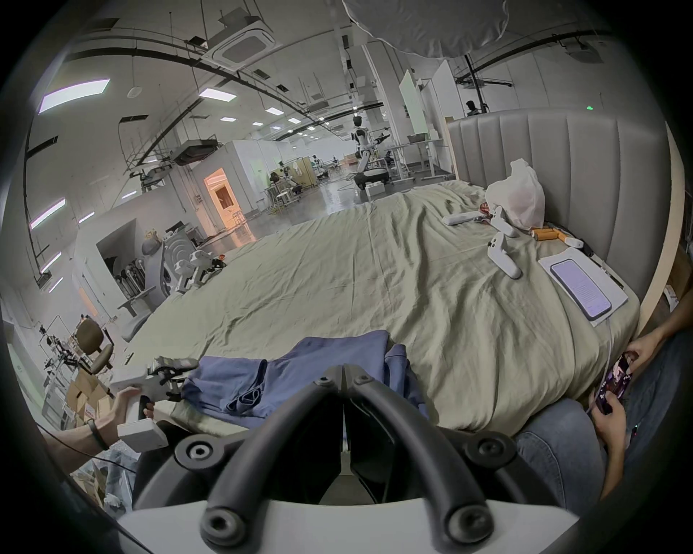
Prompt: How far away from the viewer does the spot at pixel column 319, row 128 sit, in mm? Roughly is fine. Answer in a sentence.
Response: From where the picture was taken, the spot at pixel column 319, row 128 is about 6127 millimetres away.

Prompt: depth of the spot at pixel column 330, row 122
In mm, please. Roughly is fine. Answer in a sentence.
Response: Seen from the camera, the spot at pixel column 330, row 122 lies at a depth of 5895 millimetres.

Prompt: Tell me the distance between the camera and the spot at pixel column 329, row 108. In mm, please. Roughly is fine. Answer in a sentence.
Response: The depth of the spot at pixel column 329, row 108 is 5658 millimetres.

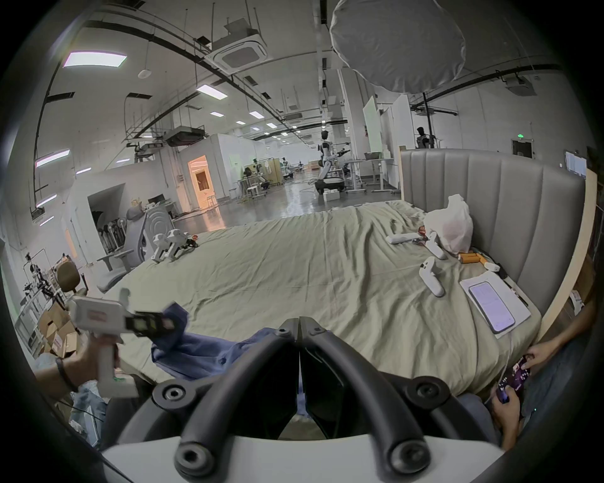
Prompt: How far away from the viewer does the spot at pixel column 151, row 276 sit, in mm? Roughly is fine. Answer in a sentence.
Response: From where the picture was taken, the spot at pixel column 151, row 276 is about 781 millimetres away.

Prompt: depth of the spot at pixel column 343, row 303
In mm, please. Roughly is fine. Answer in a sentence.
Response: Seen from the camera, the spot at pixel column 343, row 303 lies at a depth of 435 millimetres.

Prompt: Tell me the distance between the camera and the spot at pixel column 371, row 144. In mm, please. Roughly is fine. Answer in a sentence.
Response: The depth of the spot at pixel column 371, row 144 is 3717 millimetres.

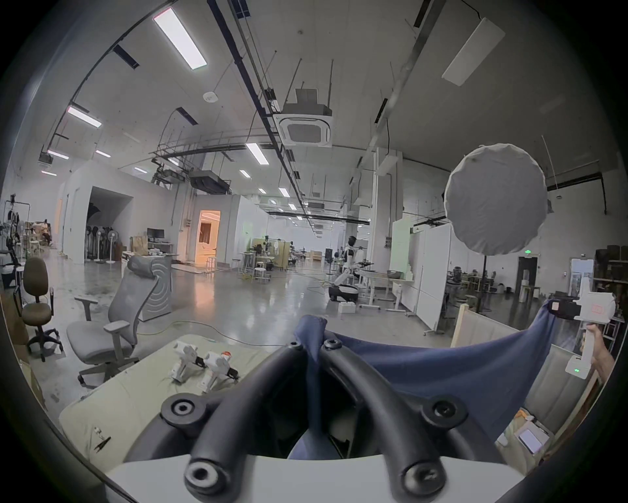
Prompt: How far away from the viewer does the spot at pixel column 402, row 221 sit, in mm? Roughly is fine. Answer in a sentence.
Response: From where the picture was taken, the spot at pixel column 402, row 221 is about 4098 millimetres away.

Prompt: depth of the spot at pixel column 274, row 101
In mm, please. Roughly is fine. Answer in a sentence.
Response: Seen from the camera, the spot at pixel column 274, row 101 lies at a depth of 3929 millimetres.

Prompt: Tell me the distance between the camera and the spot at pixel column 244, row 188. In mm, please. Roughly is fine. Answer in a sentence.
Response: The depth of the spot at pixel column 244, row 188 is 7147 millimetres.

